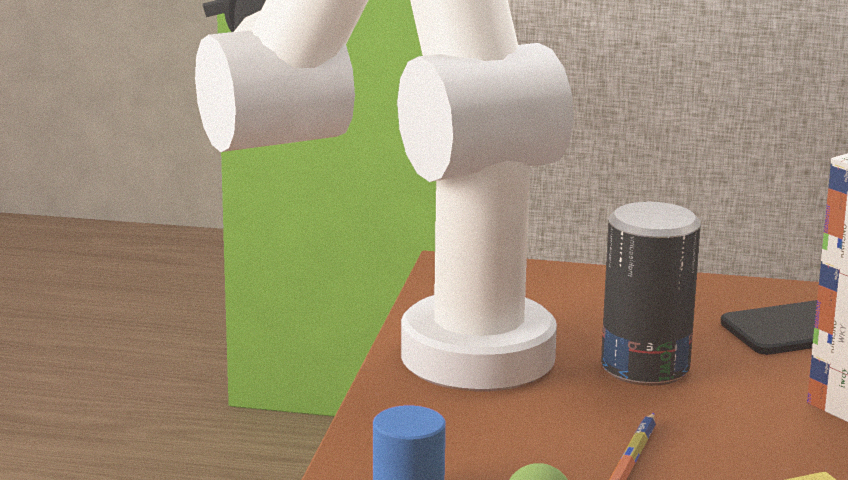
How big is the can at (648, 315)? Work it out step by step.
Actual span ≈ 13.3 cm
Endpoints: (645, 385), (655, 202)
Apparent span = √((655 − 645)² + (385 − 202)²) = 183 px
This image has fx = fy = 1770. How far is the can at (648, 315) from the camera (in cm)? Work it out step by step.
Distance from the camera = focal length × actual span ÷ apparent span = 1770 × 13.3 ÷ 183 = 128.6 cm
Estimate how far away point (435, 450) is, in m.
1.098
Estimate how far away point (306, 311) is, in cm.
285.2
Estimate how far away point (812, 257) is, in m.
1.623
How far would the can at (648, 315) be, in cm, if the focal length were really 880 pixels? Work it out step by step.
Distance from the camera = focal length × actual span ÷ apparent span = 880 × 13.3 ÷ 183 = 64.0 cm
